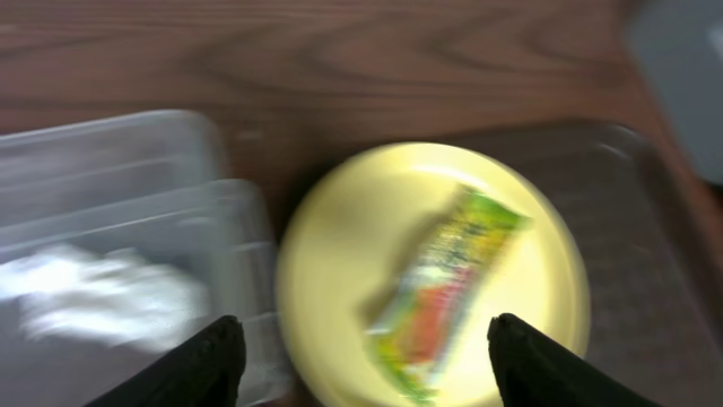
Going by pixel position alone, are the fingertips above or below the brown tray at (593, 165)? Below.
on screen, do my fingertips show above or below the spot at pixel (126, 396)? Above.
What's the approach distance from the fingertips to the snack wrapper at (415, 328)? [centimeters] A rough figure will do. 10 cm.
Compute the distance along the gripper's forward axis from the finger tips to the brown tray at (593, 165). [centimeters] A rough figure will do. 20 cm.
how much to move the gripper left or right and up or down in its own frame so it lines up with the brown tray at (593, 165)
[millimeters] 182 mm right, 27 mm down.
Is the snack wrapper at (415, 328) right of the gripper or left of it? Right.
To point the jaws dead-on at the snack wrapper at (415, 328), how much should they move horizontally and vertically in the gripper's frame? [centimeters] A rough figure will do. 3 cm right, 10 cm down.
